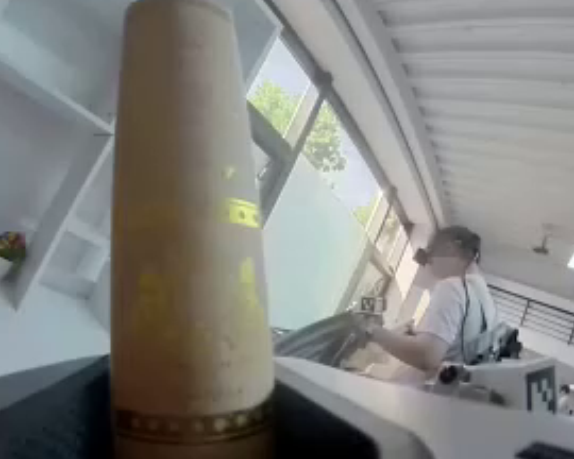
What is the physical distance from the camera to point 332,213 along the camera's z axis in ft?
9.604

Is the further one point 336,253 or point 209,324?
point 336,253

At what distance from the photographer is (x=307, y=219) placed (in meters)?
2.641

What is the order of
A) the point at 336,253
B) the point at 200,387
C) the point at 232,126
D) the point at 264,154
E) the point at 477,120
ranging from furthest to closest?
the point at 336,253
the point at 477,120
the point at 264,154
the point at 232,126
the point at 200,387

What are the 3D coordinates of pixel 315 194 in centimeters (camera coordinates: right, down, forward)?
(23.4, -28.0, 264.8)

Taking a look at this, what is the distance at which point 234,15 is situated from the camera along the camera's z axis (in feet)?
3.183

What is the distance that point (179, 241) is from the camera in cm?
7.7

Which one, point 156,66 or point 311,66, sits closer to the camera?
point 156,66

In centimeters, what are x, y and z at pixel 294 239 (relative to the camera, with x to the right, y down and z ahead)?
(6.0, 7.5, 257.5)

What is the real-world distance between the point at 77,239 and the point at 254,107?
51.39 inches

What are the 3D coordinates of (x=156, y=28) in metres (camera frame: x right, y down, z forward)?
(-0.040, -0.068, 0.089)

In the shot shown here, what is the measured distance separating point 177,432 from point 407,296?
180.77 inches

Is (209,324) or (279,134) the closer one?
(209,324)

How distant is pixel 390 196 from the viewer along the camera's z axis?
3.802 meters

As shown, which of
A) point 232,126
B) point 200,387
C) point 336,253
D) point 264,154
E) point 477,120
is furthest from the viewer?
point 336,253

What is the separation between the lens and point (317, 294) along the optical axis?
3097 millimetres

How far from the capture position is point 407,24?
6.362 feet

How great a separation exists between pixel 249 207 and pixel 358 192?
3211 millimetres

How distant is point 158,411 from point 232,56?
0.361 ft

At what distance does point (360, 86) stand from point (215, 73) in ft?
8.213

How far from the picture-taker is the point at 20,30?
0.572 metres

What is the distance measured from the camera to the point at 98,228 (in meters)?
0.936

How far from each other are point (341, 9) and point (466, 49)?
0.874 meters
